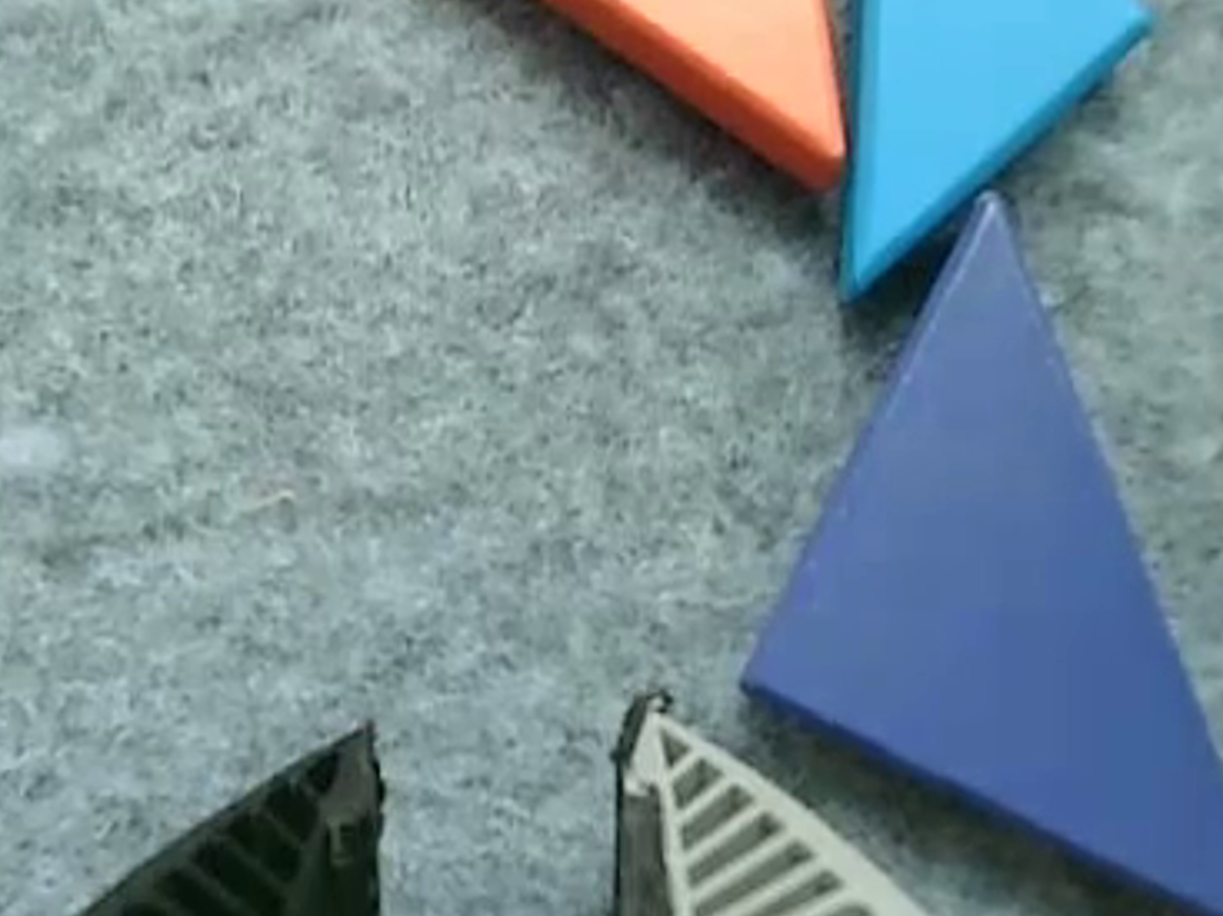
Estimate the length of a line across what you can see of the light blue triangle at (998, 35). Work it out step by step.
Actual size ≈ 2.4 cm
Endpoints: (852, 28), (1138, 43)
Apparent size = √((1138 - 852)² + (43 - 28)²) = 286 px
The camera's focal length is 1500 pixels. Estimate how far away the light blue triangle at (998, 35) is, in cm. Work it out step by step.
Depth = focal length · actual size / apparent size = 1500 · 2.4 / 286 = 12.6 cm
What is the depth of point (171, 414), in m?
0.145
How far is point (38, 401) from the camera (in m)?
0.147
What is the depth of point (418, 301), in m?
0.143
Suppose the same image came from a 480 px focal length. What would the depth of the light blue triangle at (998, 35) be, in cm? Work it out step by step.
Depth = focal length · actual size / apparent size = 480 · 2.4 / 286 = 4.0 cm
